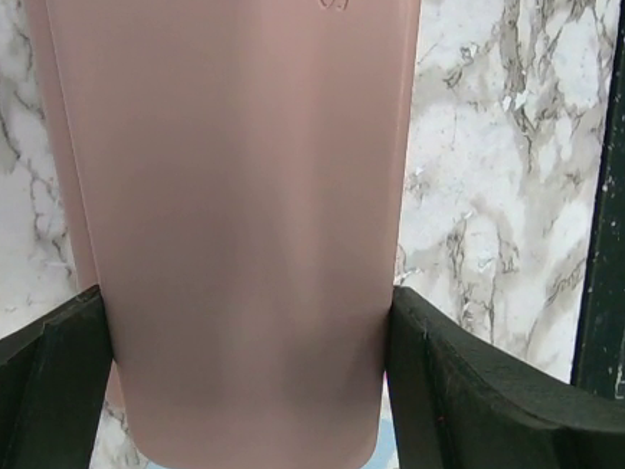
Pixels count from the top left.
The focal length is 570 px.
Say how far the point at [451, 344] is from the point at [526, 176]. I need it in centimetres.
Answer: Approximately 26.8 centimetres
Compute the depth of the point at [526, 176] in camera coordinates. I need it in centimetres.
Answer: Approximately 34.4 centimetres
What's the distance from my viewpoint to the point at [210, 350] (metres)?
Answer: Approximately 0.133 metres
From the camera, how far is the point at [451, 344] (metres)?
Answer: Approximately 0.103 metres
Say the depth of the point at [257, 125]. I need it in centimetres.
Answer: Approximately 10.6 centimetres
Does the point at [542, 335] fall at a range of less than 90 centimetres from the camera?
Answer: Yes
